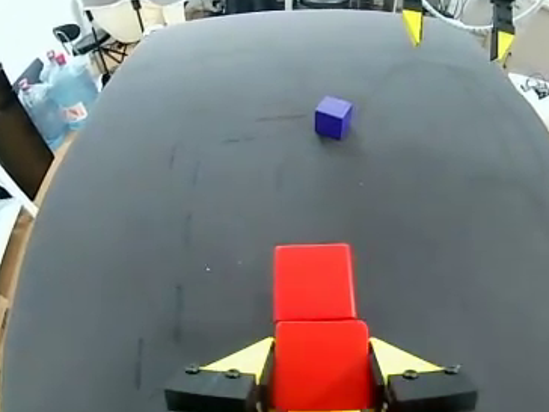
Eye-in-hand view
Which lies at a shorter distance from the camera: the surface at column 502, row 139 or the surface at column 371, row 400?
Answer:
surface at column 371, row 400
Which sits closer to the camera, the surface at column 68, row 166 or the surface at column 337, row 276, in this frame?
Answer:
surface at column 337, row 276
Which one's nearer, the surface at column 76, row 162 or the surface at column 383, row 154?
Answer:
surface at column 383, row 154
The surface at column 199, row 135 is less than 20 centimeters from camera, true? Yes or no?
Answer:
no
Can you measure the surface at column 68, row 166 to the surface at column 199, row 135, in cm? Number only.
Answer:
19.0
